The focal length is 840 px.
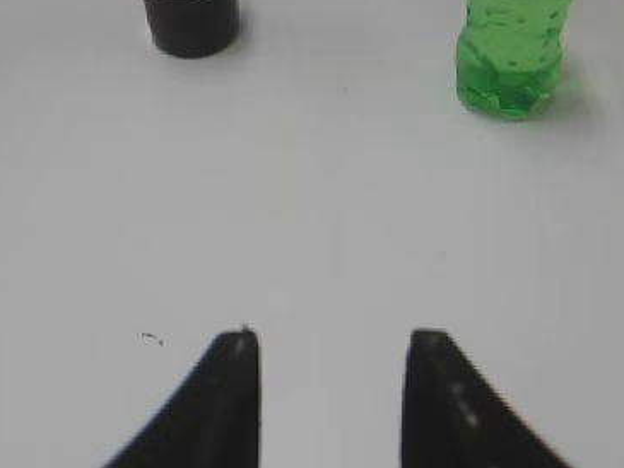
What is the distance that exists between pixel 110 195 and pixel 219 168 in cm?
6.3

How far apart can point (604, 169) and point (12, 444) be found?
34.1 centimetres

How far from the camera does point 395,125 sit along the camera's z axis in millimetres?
507

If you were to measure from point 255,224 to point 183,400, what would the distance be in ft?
1.185

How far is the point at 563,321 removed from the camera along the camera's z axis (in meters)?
0.414

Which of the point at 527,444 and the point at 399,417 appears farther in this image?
the point at 399,417

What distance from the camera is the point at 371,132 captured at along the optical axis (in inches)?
19.80

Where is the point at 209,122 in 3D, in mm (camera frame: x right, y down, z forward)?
(-63, -69, 511)

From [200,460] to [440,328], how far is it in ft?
1.104

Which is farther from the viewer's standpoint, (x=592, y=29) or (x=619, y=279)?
(x=592, y=29)

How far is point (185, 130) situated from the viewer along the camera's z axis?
50.5 centimetres

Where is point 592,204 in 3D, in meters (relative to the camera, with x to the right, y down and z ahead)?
(0.155, -0.017, 0.464)

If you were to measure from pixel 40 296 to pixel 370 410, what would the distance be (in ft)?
0.576

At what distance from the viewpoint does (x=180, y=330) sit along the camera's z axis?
414mm

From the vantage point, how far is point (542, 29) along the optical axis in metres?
0.453

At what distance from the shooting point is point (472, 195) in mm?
469

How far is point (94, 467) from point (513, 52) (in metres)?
0.303

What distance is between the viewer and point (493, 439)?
89mm

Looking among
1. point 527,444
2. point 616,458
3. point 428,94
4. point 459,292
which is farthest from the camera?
point 428,94

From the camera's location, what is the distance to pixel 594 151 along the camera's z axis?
0.491 m

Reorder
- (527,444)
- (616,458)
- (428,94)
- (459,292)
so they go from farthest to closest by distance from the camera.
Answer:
(428,94) → (459,292) → (616,458) → (527,444)

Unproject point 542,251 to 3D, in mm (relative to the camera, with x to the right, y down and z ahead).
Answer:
(121, 9, 442)

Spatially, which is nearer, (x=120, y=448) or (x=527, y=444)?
(x=527, y=444)
